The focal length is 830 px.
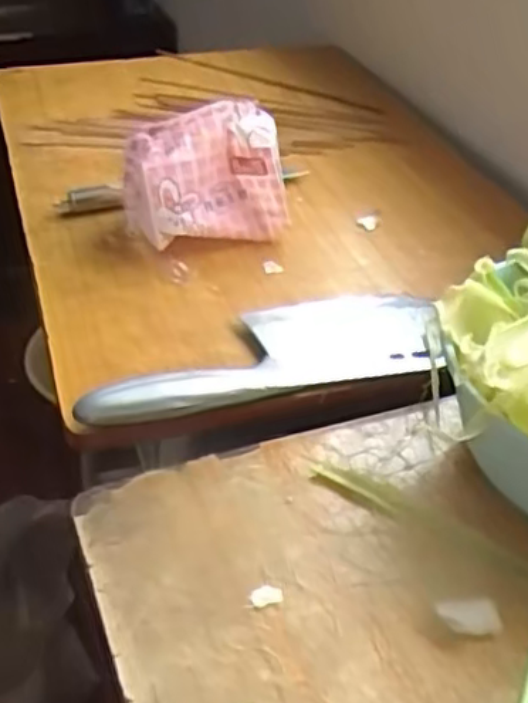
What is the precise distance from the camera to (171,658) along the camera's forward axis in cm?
35.3

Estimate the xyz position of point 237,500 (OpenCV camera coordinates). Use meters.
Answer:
(-0.013, 0.077, 0.427)

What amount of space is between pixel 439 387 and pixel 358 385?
4.9 centimetres

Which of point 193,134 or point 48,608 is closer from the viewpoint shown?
point 193,134

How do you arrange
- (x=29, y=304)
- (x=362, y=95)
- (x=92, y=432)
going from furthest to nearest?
(x=29, y=304)
(x=362, y=95)
(x=92, y=432)

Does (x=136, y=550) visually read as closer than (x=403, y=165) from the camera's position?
Yes

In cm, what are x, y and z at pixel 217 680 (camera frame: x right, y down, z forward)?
(-1.9, 13.9, 34.6)

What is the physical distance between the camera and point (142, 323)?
502 millimetres

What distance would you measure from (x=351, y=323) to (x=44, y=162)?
265 mm

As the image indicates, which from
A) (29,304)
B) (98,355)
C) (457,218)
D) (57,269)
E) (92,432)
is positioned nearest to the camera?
(92,432)

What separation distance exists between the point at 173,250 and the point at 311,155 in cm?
17.0

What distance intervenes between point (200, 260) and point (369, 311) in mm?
118

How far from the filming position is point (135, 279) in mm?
539

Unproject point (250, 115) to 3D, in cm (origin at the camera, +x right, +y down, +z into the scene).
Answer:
(-0.8, -14.8, 52.8)

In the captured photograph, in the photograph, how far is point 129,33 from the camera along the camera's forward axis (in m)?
1.099

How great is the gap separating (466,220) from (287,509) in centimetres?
28.8

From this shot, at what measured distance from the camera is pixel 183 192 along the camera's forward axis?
20.21 inches

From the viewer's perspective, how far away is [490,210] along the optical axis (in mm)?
616

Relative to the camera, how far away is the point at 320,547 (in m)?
0.402

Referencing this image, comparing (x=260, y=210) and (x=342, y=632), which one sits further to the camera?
(x=260, y=210)

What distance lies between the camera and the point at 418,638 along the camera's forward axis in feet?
1.193

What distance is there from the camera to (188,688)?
1.125 feet

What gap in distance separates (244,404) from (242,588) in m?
0.107
